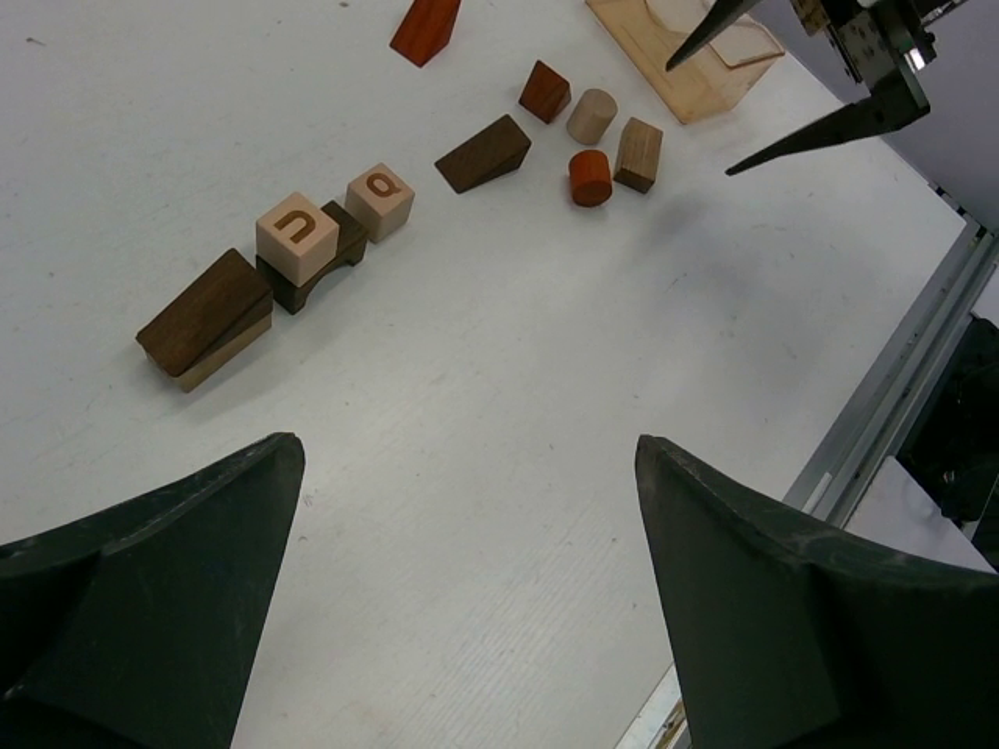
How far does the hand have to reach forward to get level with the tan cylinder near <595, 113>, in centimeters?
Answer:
Along the gripper's pointing direction, the tan cylinder near <595, 113> lies ahead of the fingertips by 36.5 cm.
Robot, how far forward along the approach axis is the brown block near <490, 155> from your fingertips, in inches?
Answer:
Depth-wise, along the approach, the brown block near <490, 155> lies in front of the fingers by 12.2 in.
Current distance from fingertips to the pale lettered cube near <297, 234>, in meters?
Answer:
Straight-line range from the fingertips to the pale lettered cube near <297, 234>: 0.204 m.
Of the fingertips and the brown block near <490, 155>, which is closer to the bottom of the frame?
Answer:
The fingertips are closer to the bottom edge than the brown block near <490, 155>.
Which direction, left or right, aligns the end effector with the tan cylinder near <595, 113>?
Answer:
Relative to my fingers, the tan cylinder near <595, 113> is on my right.
